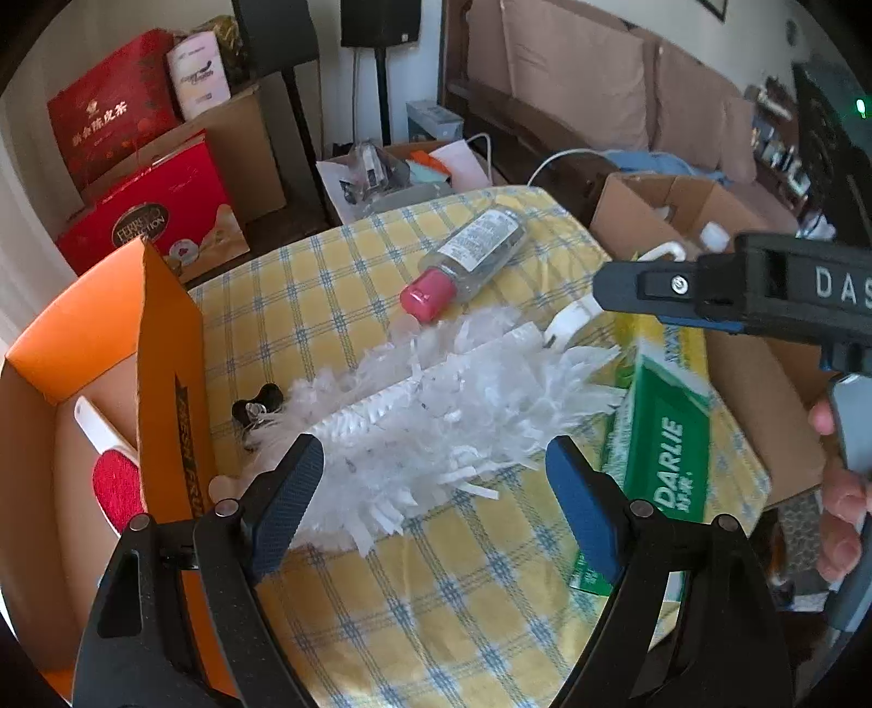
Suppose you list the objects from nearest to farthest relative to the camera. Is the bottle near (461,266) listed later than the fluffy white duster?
yes
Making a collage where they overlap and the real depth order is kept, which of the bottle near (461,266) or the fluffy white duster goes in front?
the fluffy white duster
